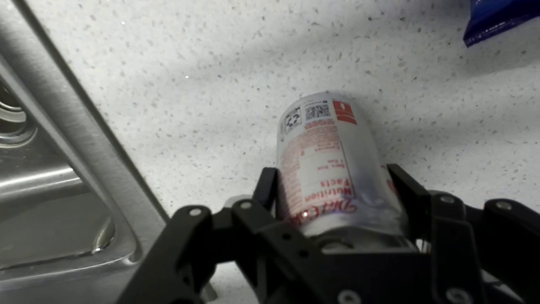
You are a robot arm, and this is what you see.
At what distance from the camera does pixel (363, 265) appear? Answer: 9 cm
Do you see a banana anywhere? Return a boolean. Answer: false
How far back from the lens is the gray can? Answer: 14 cm
